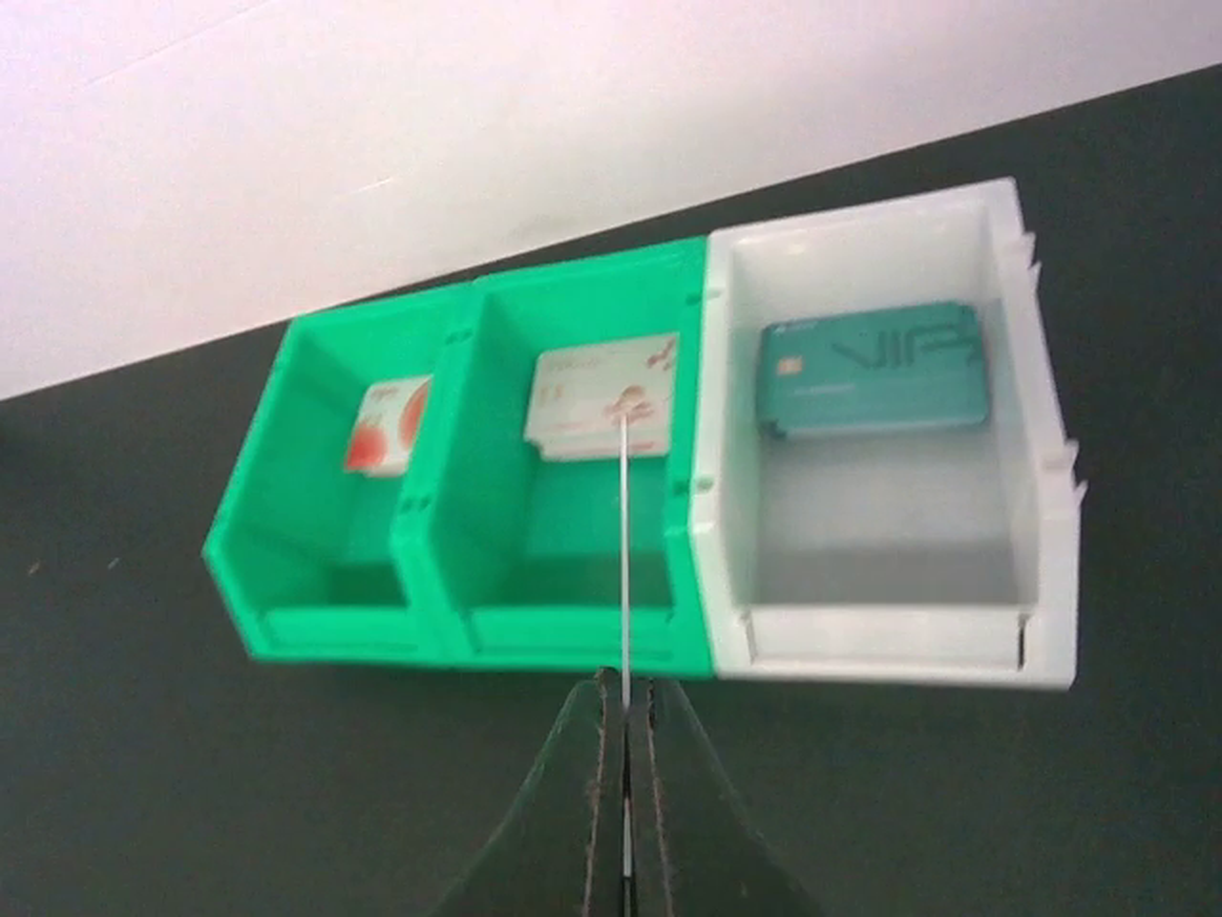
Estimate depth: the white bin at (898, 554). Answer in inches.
12.2 in

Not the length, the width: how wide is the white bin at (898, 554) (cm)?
12.0 cm

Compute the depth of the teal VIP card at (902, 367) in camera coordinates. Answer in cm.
32.9 cm

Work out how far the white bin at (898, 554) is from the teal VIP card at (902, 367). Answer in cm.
8.3 cm

